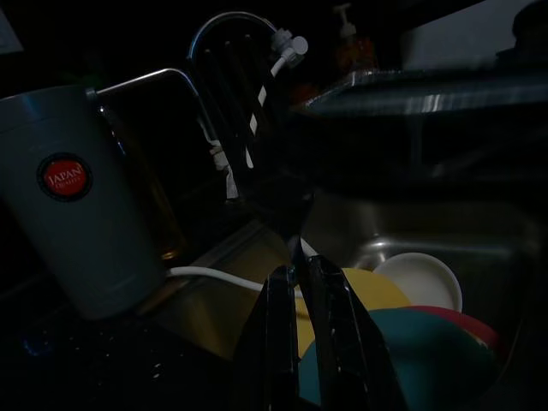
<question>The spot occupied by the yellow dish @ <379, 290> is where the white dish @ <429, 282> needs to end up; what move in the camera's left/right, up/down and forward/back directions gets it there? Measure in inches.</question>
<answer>left: 2.9 inches, then down: 0.5 inches, then forward: 0.1 inches</answer>
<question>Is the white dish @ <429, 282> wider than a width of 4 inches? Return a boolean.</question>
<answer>false</answer>
